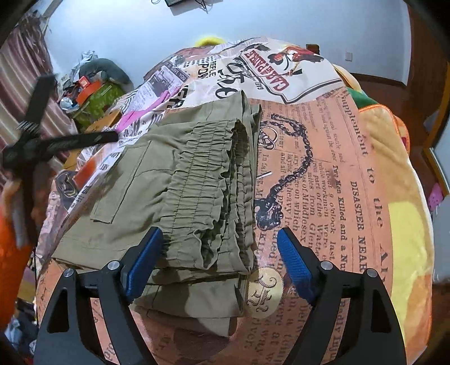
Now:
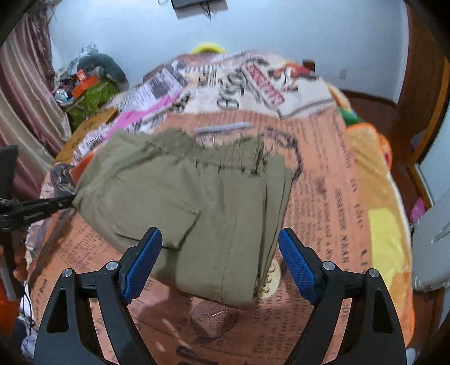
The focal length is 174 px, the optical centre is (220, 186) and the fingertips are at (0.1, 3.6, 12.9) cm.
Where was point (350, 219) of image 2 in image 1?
[368, 217]
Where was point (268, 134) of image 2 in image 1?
[271, 121]
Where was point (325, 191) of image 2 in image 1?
[339, 184]
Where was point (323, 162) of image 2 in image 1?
[334, 149]
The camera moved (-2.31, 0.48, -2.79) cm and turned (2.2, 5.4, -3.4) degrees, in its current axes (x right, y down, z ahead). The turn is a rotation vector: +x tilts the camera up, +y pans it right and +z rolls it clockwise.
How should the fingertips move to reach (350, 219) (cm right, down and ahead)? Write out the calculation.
Same point in image 1: (368, 217)
Lens distortion: too large to triangulate
Depth: about 17.5 cm
Right of the camera: about 16.7 cm
Down from the camera: about 4.3 cm
From the fingertips = (right, down, depth) - fingertips = (16.7, 4.3, 17.5) - (0.1, 3.6, 12.9) = (16.6, 0.7, 4.6) cm
Would closing now pinch that exact spot? no
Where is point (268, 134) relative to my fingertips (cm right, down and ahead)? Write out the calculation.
Same point in image 1: (271, 121)
Lens distortion: too large to triangulate
Depth: about 29.3 cm
Right of the camera: about 8.6 cm
Down from the camera: about -9.3 cm
From the fingertips = (right, down, depth) - fingertips = (8.6, -9.3, 29.3) - (0.1, 3.6, 12.9) = (8.5, -12.9, 16.4) cm
Would closing now pinch that exact spot? no
